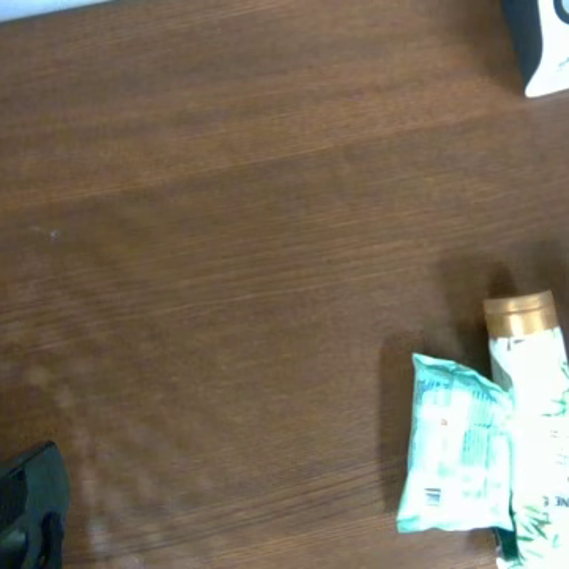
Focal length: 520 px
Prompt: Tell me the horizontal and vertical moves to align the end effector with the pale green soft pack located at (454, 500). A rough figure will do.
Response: Right 4 inches, down 9 inches.

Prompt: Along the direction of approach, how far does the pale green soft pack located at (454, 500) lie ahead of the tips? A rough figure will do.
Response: Roughly 7 inches.

